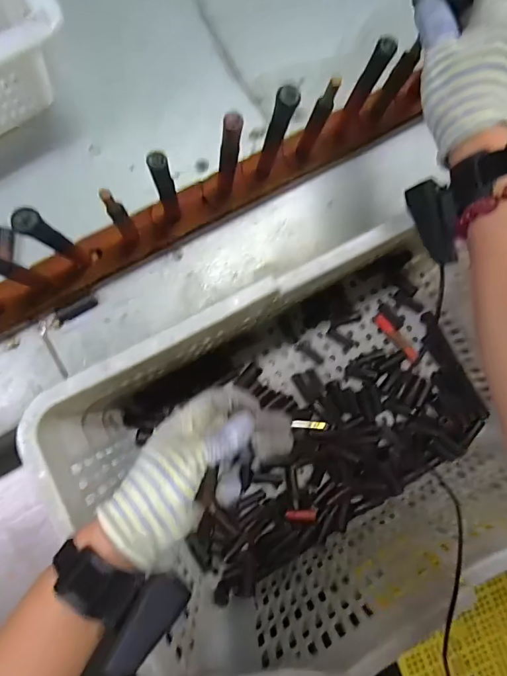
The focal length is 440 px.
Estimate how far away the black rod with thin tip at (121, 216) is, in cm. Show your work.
Edge pixels: (102, 188), (134, 241)
Physical size ≈ 5.8 cm
Size in pixels = √((134 - 102)² + (241 - 188)²) = 62 px
Depth = focal length × physical size / size in pixels = 440 × 5.8 / 62 = 41.2 cm
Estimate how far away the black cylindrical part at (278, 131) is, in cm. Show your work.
Edge pixels: (290, 84), (263, 181)
Physical size ≈ 9.8 cm
Size in pixels = √((290 - 263)² + (181 - 84)²) = 101 px
Depth = focal length × physical size / size in pixels = 440 × 9.8 / 101 = 42.7 cm
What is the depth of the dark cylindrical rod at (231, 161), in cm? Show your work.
Edge pixels: (233, 111), (225, 199)
Physical size ≈ 8.5 cm
Size in pixels = √((233 - 225)² + (199 - 111)²) = 88 px
Depth = focal length × physical size / size in pixels = 440 × 8.5 / 88 = 42.5 cm
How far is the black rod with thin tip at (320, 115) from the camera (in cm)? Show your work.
Edge pixels: (337, 77), (299, 162)
Physical size ≈ 9.2 cm
Size in pixels = √((337 - 299)² + (162 - 77)²) = 93 px
Depth = focal length × physical size / size in pixels = 440 × 9.2 / 93 = 43.5 cm
